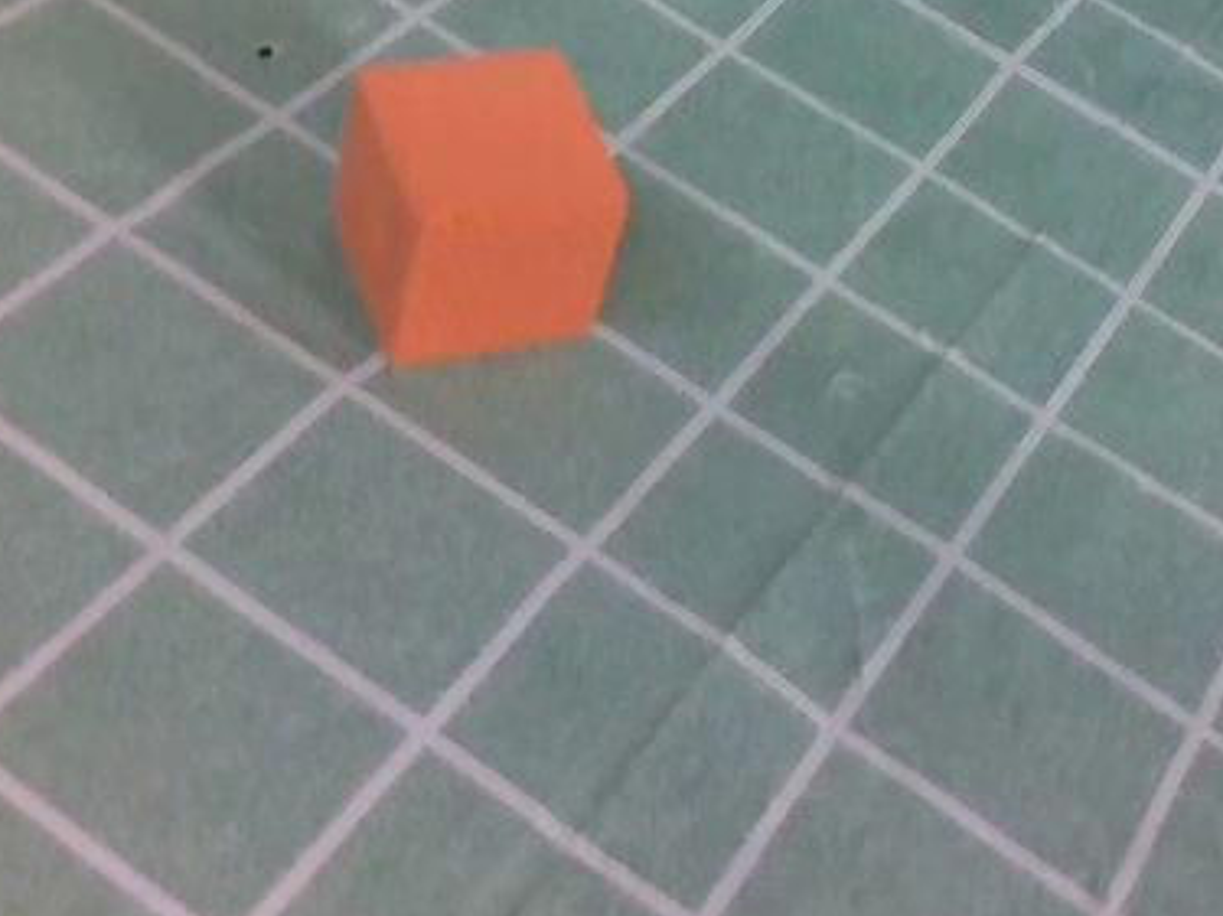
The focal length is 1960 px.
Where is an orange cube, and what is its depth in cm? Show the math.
Location: (481, 197)
Edges: (456, 61), (506, 347)
Span in the image = sqrt((506 - 456)^2 + (347 - 61)^2) = 290 px
Actual span ≈ 5.1 cm
Depth = focal length * actual span / span in the image = 1960 * 5.1 / 290 = 34.5 cm
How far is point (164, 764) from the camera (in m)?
0.28
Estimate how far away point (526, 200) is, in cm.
32.3
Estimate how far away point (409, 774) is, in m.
0.29
